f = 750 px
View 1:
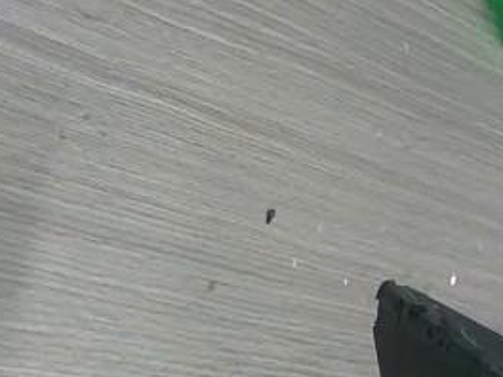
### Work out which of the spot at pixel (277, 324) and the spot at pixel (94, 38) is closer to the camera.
the spot at pixel (94, 38)

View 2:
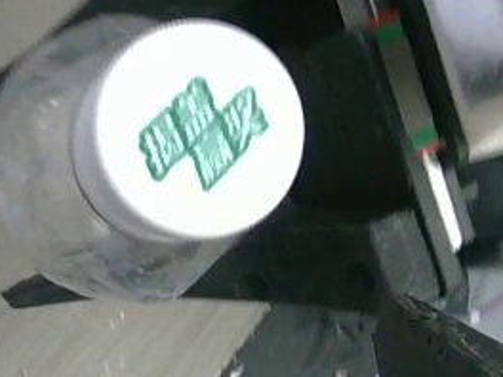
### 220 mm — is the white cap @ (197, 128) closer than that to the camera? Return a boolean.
true

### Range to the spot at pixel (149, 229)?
around 109 mm

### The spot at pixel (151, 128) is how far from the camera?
around 106 mm

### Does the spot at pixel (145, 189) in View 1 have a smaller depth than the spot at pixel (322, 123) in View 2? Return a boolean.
false

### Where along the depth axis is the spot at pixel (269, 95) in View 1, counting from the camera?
around 351 mm

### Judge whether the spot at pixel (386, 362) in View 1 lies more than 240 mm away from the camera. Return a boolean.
false

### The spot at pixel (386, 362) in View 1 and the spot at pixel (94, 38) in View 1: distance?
around 200 mm

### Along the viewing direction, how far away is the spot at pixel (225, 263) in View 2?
around 185 mm

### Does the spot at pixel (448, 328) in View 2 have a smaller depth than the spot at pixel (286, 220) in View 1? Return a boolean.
true

